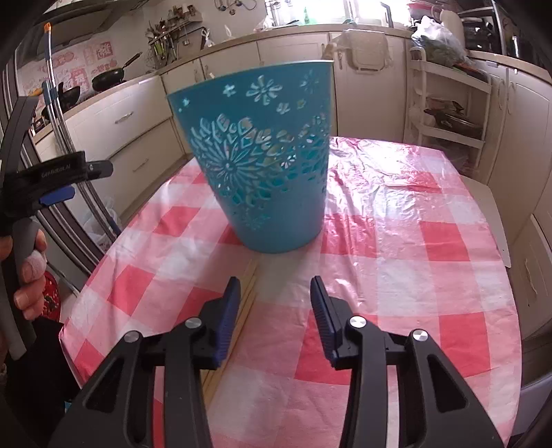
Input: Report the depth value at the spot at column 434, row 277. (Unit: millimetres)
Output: Looks like 147 mm.
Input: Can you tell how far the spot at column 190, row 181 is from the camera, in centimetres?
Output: It's about 33.1 cm away.
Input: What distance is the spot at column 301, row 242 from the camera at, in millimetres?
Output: Close to 197 mm.
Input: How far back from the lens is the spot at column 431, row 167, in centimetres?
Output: Approximately 26.4 cm.
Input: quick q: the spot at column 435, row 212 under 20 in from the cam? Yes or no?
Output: Yes.
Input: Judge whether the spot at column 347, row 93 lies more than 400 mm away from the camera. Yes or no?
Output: Yes.
